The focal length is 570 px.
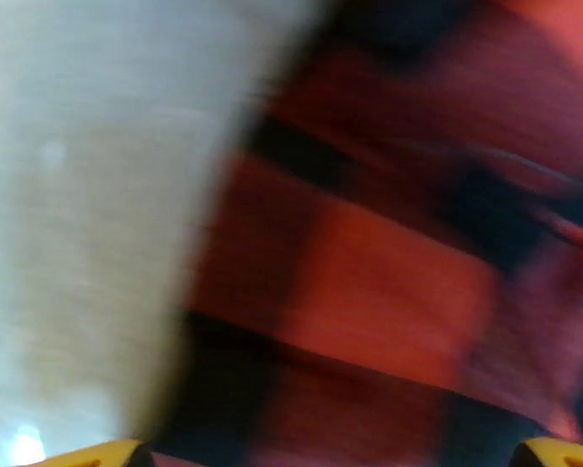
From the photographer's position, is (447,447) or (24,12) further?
(447,447)

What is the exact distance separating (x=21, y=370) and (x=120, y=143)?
0.174 ft

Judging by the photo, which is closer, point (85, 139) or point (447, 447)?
point (85, 139)

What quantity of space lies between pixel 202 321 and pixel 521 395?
0.083 metres

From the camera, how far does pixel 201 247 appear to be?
0.379ft

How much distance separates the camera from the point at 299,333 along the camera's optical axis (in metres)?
0.122

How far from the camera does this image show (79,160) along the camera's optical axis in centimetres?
10.7

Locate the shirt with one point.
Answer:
[495, 150]

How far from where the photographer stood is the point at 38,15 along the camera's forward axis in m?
0.100

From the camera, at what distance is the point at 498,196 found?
122 mm

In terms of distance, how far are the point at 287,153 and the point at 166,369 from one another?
0.172 ft

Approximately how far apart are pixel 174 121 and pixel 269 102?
20mm

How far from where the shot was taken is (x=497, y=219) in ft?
0.411

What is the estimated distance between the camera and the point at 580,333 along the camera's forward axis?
13.6 centimetres

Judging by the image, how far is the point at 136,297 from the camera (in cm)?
11.3

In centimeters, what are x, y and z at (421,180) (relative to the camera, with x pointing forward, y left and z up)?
(12.2, -2.9, 1.1)

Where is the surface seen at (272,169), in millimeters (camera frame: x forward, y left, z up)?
(117, 4, 13)

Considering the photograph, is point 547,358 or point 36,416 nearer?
point 36,416
